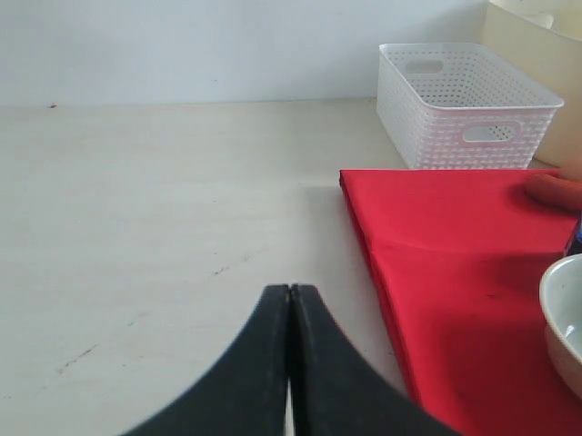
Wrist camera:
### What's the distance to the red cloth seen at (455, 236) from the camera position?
I'd estimate 0.399 m.

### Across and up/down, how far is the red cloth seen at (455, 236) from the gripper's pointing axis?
Shift 0.145 m to the right and 0.100 m down.

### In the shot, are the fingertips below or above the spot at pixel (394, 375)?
In the shot, the fingertips are above the spot at pixel (394, 375).

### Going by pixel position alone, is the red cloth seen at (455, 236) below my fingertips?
No.

